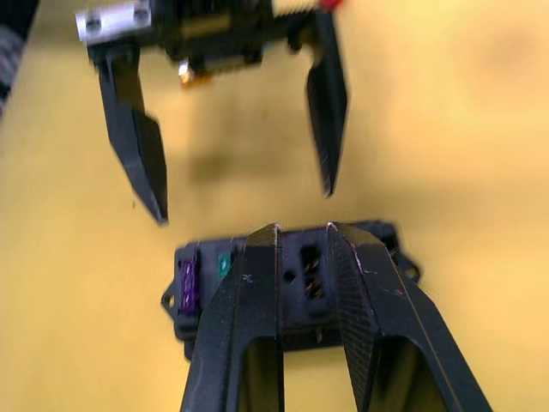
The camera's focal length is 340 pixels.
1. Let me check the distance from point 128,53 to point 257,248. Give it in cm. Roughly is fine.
about 11cm
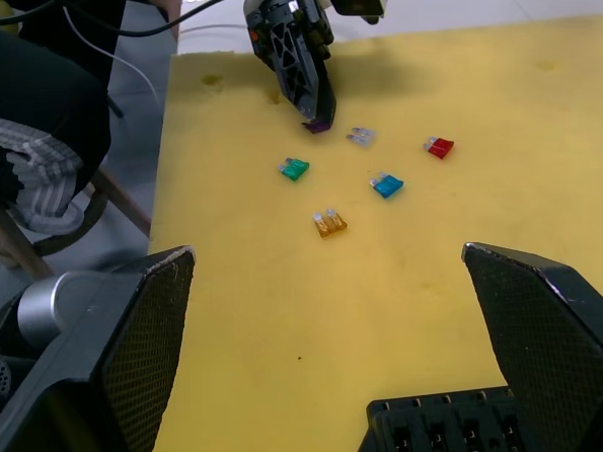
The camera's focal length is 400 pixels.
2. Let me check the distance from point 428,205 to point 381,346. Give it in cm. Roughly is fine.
about 11cm
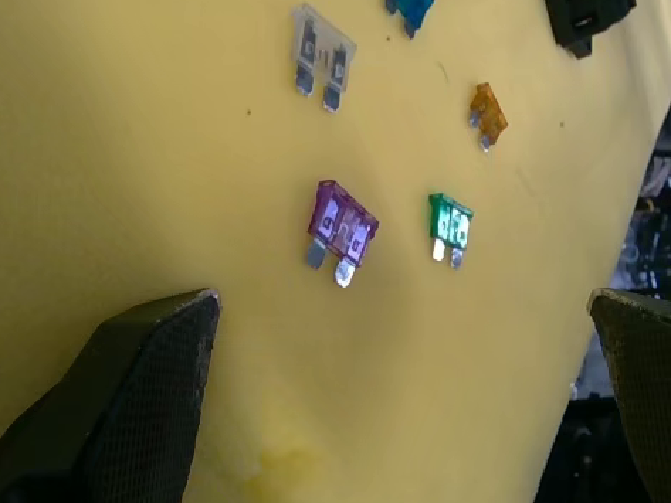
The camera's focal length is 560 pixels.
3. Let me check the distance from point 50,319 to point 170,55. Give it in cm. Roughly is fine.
about 5cm
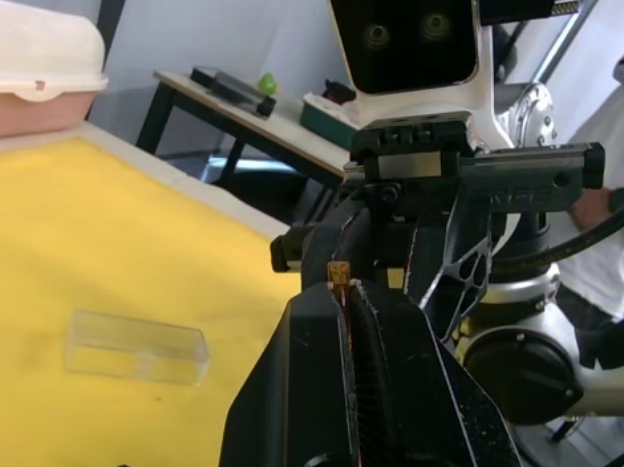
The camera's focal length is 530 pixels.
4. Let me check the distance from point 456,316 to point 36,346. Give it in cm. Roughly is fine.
about 27cm
